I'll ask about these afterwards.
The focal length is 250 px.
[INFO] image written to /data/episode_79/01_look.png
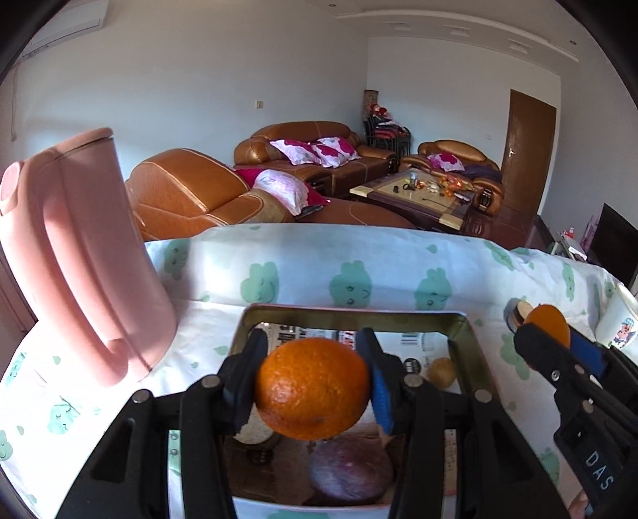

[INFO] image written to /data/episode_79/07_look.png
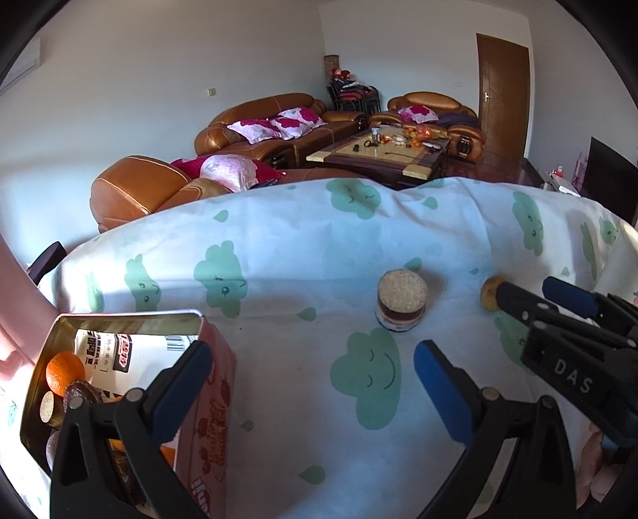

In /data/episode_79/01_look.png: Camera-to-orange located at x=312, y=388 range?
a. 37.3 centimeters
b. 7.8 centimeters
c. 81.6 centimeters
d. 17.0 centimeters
b
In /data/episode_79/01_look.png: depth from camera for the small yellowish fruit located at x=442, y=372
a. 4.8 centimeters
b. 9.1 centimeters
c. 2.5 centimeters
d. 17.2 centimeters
d
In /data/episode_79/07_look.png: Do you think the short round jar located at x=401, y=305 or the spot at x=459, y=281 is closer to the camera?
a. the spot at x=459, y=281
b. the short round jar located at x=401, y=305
b
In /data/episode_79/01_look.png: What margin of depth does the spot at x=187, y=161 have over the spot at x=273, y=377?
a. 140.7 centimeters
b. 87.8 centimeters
b
